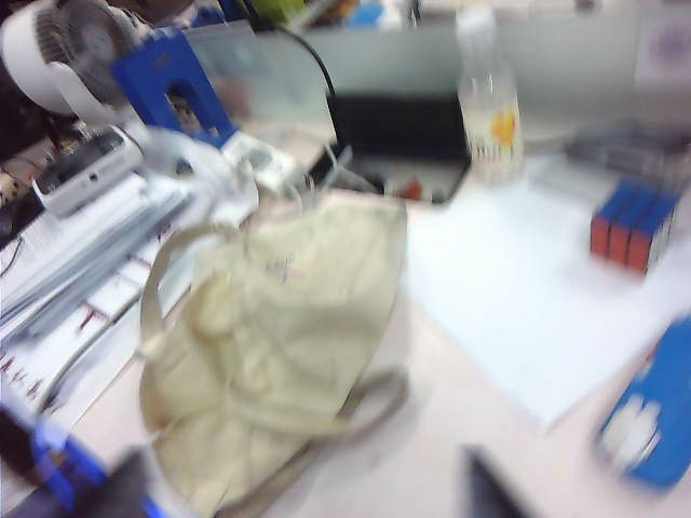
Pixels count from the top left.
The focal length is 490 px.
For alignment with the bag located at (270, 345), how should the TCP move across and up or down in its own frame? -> You'd move 0.084 metres to the left and 0.269 metres down.
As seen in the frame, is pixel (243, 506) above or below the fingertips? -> Pixel (243, 506) appears below the fingertips in the frame.
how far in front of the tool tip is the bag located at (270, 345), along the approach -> About 0.329 metres, forward only.
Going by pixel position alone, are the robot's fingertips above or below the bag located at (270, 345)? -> The robot's fingertips appear below the bag located at (270, 345) in the image.
